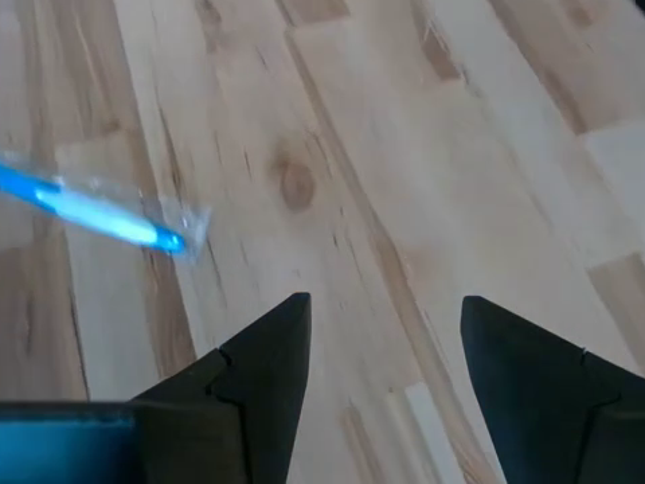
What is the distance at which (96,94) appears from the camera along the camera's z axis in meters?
0.240

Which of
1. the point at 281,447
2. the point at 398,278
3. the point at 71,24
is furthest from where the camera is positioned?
the point at 71,24

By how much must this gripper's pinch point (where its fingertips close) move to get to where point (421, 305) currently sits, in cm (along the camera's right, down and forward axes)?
(2.8, 0.9, 8.7)

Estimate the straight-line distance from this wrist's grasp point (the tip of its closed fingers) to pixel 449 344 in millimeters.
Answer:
93

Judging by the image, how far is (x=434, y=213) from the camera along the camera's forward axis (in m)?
0.215

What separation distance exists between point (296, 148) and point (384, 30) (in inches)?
3.95

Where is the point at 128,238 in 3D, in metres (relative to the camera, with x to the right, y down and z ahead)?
(-0.090, -0.001, 0.208)

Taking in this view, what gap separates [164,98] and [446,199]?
160mm

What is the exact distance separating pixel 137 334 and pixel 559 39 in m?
0.289

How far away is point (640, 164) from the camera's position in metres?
0.226

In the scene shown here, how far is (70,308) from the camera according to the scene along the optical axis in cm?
19.5

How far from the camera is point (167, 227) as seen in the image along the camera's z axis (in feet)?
0.680

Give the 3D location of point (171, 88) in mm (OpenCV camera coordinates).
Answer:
(-82, -84, 243)

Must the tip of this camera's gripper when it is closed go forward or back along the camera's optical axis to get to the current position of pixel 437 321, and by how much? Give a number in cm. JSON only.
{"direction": "forward", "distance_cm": 8.5}

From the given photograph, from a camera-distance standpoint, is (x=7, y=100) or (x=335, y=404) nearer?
(x=335, y=404)

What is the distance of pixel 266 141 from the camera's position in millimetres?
230

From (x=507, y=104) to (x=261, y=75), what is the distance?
0.459 ft

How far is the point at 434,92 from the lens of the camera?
0.244 meters

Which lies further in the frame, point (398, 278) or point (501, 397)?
point (398, 278)

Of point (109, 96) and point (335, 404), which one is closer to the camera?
point (335, 404)

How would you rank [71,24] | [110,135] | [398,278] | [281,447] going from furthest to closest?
[71,24], [110,135], [398,278], [281,447]

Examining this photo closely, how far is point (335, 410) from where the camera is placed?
17.9cm

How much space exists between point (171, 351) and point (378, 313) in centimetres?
9.1

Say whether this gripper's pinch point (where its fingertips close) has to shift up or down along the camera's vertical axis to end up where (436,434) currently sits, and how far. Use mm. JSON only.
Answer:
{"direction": "down", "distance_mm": 59}

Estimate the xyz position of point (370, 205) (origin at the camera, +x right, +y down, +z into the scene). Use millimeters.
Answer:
(24, -18, 216)

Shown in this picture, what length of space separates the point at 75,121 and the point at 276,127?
0.340 ft

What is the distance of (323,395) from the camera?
181 mm
